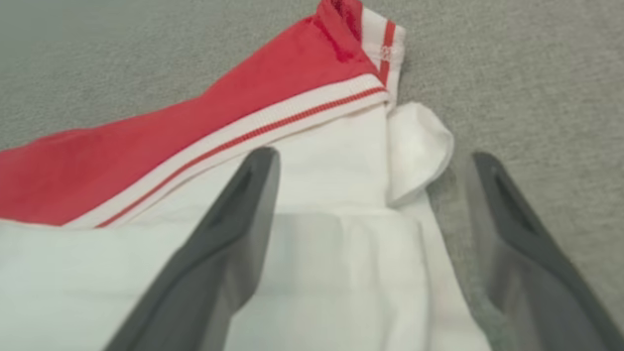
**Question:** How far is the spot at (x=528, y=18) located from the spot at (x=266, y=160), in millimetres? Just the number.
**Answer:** 131

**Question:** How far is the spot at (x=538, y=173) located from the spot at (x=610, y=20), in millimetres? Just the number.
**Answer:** 74

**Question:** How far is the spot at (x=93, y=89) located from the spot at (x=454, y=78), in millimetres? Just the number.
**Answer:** 179

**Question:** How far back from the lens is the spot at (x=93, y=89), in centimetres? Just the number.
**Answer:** 25.1

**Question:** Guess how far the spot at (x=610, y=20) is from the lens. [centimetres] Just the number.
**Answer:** 15.8

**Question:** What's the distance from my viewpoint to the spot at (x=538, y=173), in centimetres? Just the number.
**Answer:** 13.3

